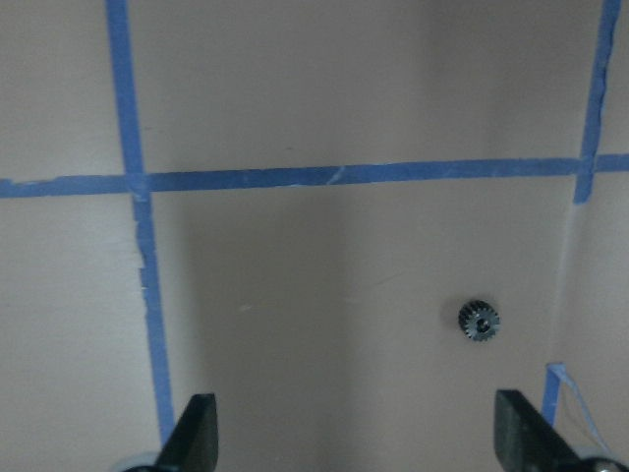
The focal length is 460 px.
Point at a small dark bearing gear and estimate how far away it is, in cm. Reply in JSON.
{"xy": [479, 322], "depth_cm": 26.8}
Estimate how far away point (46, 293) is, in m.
0.250
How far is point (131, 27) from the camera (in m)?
0.217
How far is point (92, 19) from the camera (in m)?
0.215
